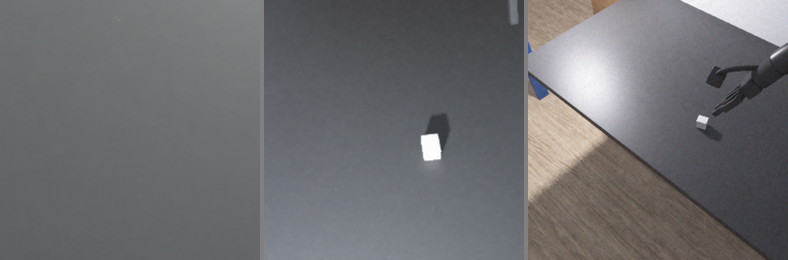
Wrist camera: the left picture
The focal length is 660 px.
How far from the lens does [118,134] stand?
37.3 cm

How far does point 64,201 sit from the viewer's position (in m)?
0.37

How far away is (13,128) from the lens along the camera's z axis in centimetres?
37.3

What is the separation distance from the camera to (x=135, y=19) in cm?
38.3

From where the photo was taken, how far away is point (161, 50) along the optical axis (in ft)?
1.25
